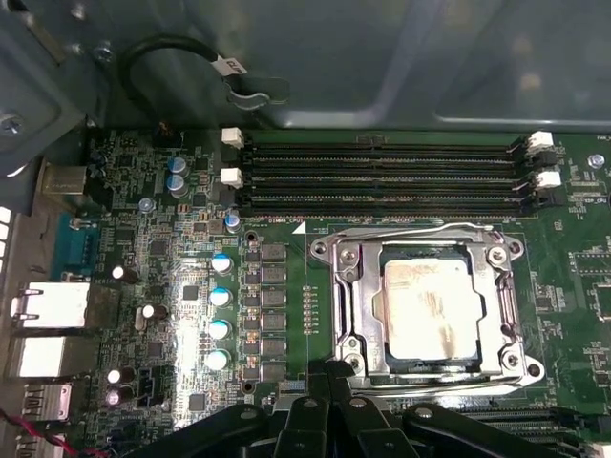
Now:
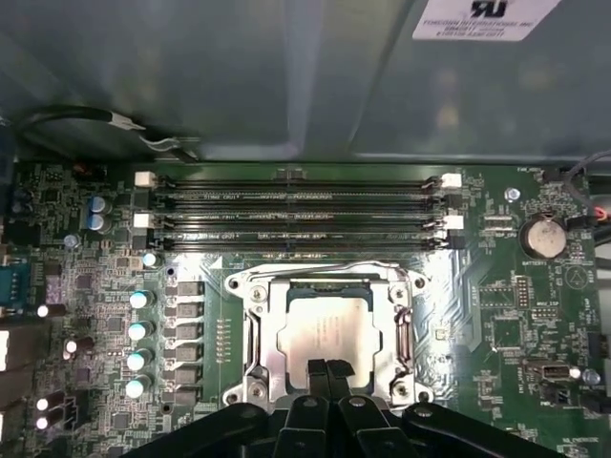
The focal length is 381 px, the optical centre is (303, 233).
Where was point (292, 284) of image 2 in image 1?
[384, 247]
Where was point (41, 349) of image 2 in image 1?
[110, 319]
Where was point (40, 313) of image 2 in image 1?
[115, 274]
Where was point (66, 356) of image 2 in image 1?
[139, 325]
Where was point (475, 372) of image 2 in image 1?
[585, 344]
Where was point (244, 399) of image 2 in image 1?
hidden
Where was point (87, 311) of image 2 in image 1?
[160, 279]
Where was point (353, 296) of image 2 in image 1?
[450, 258]
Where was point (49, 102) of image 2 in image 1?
[163, 30]
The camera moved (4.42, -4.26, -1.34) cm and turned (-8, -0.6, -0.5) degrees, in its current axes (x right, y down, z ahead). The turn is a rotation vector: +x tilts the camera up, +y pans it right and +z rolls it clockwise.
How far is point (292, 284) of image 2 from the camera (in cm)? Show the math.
Match in image 1: (384, 247)
Lens distortion: small
Corrected for the turn = (384, 247) rotated by (8, 0.6, 0.5) degrees = (389, 194)
Disparity in x = 389 - 292 = 97 px
Pixels from centre = 389 - 303 = 86 px
Depth = (focal length * move right - pixels from centre * move ahead) / disparity = (381 * 4.42 - 86 * (-1.34)) / 97 = (1684.02 - (-115.24)) / 97 = 1799.26 / 97 = 18.5 cm
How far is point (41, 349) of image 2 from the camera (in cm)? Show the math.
Match in image 1: (110, 319)
Lens distortion: small
Corrected for the turn = (110, 319) rotated by (8, 0.6, 0.5) degrees = (118, 263)
Disparity in y = 263 - 349 = -86 px
Pixels from centre = 263 - 233 = 30 px
Depth = (focal length * move down - pixels from centre * move ahead) / disparity = (381 * (-4.26) - 30 * (-1.34)) / (-86) = (-1623.06 - (-40.2)) / (-86) = -1582.86 / (-86) = 18.4 cm
